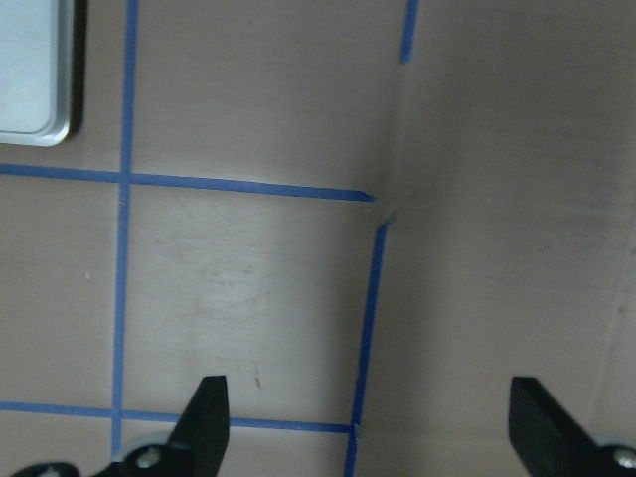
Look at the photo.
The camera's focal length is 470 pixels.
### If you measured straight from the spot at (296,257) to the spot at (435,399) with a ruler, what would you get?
Approximately 8.2 in

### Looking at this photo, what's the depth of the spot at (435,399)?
Approximately 19.0 in

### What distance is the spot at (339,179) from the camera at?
Approximately 17.2 in

